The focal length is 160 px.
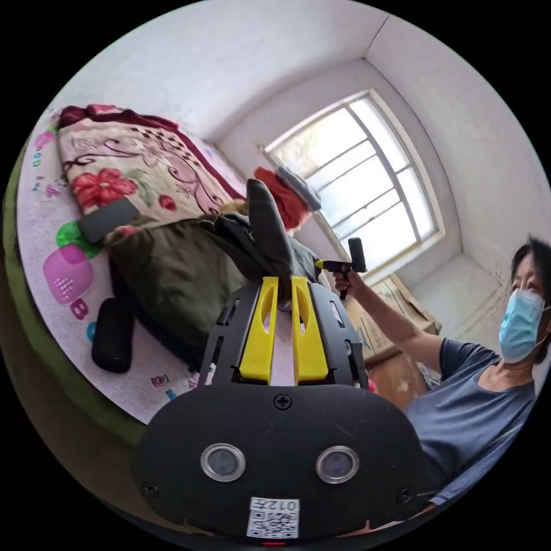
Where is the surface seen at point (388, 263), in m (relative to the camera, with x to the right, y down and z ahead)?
(2.141, -0.326, 2.680)

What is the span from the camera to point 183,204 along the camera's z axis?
1.896 feet

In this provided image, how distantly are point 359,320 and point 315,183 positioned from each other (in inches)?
85.92

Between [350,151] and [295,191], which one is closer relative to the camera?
[295,191]

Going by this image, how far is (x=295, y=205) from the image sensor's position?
0.546 meters

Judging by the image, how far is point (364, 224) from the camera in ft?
7.716

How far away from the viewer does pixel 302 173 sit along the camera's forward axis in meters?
2.025

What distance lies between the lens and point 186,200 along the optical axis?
61.0cm

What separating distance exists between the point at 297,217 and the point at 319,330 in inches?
21.65

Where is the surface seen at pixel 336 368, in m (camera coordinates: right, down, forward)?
(0.026, 0.039, 0.062)

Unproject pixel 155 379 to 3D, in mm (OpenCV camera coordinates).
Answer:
(-245, 197, 229)

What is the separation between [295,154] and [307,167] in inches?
10.41

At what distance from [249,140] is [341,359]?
2.610 m

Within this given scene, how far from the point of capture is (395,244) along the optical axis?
247.0 centimetres

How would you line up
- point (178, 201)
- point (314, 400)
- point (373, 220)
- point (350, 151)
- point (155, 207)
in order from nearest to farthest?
point (314, 400), point (155, 207), point (178, 201), point (350, 151), point (373, 220)

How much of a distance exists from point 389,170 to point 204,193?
264.5 centimetres

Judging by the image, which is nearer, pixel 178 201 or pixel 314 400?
pixel 314 400

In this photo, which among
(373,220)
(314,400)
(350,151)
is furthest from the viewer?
(373,220)

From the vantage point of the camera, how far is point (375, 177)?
6.228ft

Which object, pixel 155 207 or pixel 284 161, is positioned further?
pixel 284 161

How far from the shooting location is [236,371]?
0.063 metres

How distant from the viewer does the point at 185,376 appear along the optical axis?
285 mm

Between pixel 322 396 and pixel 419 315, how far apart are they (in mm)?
2539
